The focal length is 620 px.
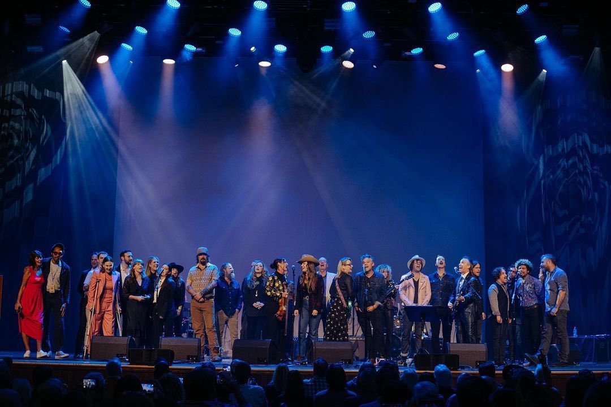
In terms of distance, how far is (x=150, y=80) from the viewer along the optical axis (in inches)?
602

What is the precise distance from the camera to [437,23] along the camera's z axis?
12.4 meters

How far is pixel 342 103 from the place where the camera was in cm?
1534

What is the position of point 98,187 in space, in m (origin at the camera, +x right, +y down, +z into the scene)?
(-4.92, -0.38, 14.77)

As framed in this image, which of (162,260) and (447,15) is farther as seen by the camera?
(162,260)

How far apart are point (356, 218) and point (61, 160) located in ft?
23.0

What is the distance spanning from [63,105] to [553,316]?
11384 mm

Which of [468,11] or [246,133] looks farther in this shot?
[246,133]

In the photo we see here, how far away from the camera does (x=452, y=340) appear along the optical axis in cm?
1334

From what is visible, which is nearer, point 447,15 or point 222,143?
point 447,15

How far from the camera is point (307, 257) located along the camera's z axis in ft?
38.3

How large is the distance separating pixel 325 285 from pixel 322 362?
633 cm

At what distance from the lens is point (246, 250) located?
1495 centimetres

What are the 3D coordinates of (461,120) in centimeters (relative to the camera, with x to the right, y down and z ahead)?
(379, -201, 1513)

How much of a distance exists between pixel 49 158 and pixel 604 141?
39.6 ft

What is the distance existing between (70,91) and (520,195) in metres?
10.6

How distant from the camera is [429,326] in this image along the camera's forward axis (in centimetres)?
1331

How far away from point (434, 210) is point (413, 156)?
142 centimetres

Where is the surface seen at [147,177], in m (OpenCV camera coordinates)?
(-3.83, -0.63, 15.15)

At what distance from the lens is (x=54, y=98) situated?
46.5 ft

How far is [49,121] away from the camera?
1402 cm
